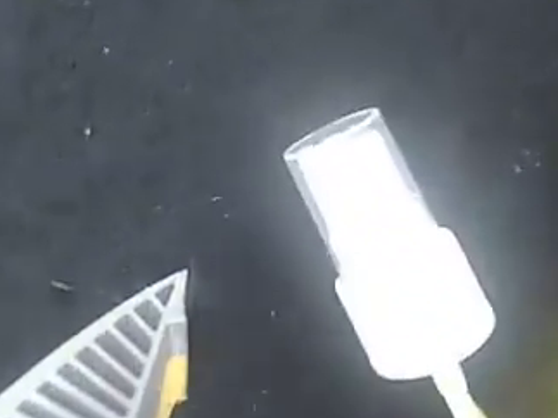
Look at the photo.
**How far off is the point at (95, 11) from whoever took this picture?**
13.0 cm

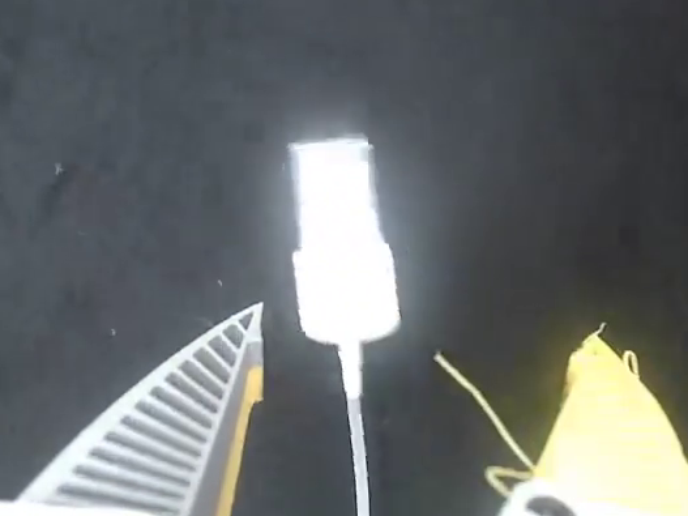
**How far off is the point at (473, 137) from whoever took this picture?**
13.5 cm

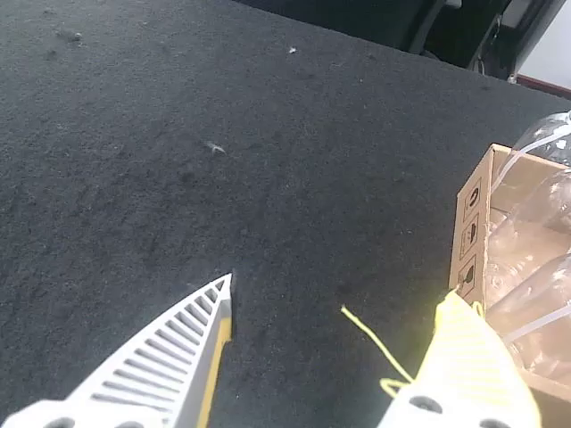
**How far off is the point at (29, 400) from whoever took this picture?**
19.6 cm

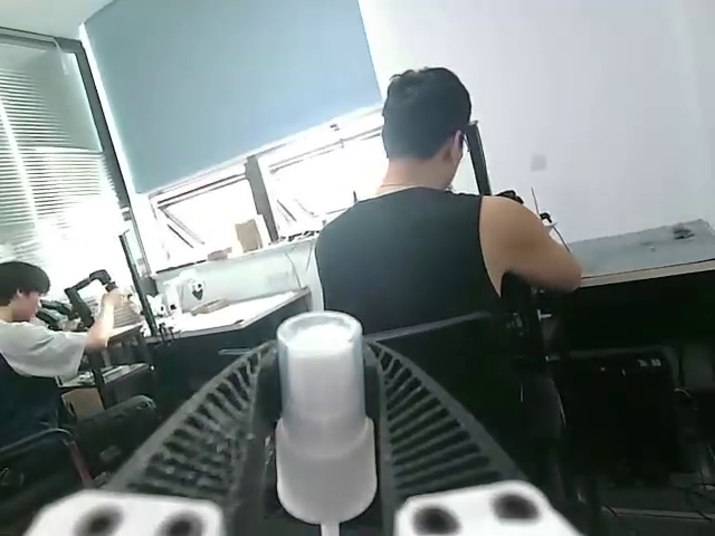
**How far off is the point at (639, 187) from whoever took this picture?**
150.3 cm

